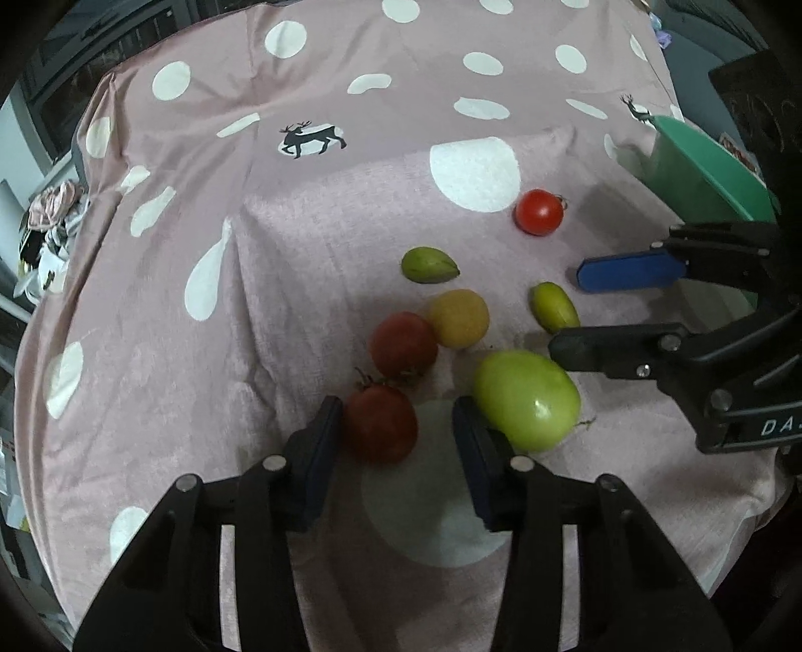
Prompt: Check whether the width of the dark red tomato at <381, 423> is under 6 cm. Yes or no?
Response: yes

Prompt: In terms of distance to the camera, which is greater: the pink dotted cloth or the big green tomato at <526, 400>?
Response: the pink dotted cloth

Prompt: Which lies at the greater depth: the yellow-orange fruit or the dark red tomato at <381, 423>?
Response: the yellow-orange fruit

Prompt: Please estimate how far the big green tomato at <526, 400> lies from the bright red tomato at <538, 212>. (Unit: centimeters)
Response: about 12 cm

